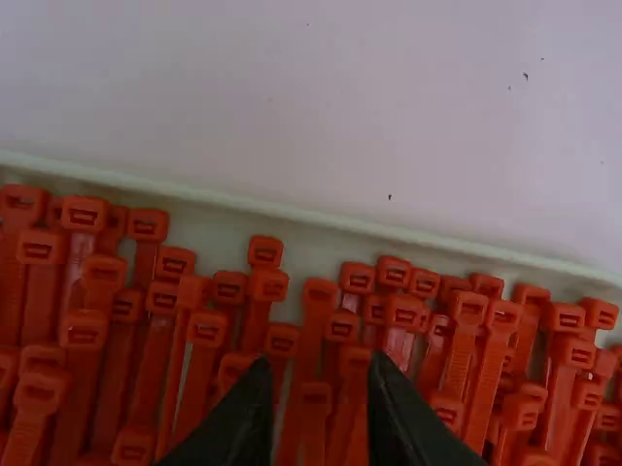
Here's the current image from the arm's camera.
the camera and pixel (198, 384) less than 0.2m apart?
Yes
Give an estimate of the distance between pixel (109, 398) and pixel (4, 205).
0.05m
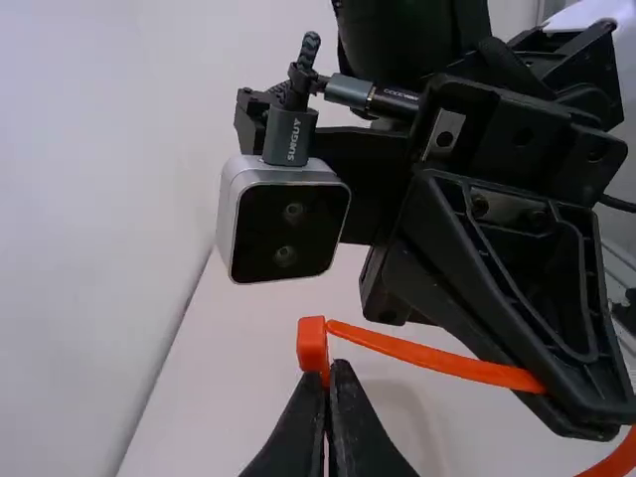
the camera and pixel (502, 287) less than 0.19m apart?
Yes
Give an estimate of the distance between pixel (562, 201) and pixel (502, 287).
0.05m
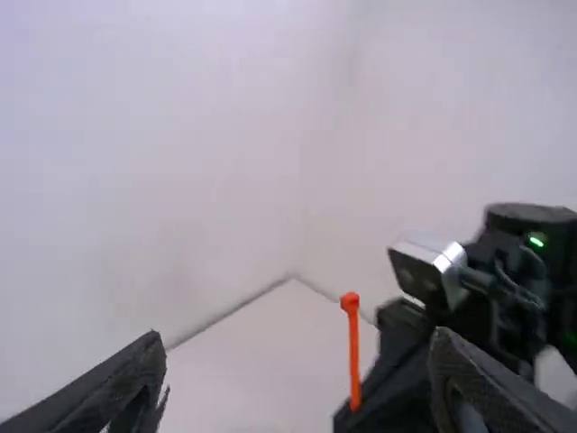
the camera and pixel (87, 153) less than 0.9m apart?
Yes
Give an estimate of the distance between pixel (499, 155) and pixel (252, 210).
0.59m
